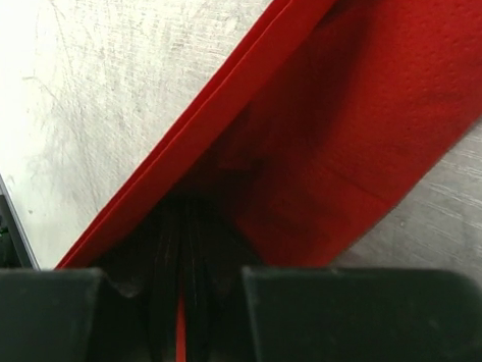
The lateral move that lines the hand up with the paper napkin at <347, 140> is 0.04 m to the right.
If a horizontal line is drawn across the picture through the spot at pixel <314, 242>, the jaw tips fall above it.
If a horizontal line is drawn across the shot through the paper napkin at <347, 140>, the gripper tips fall below it.
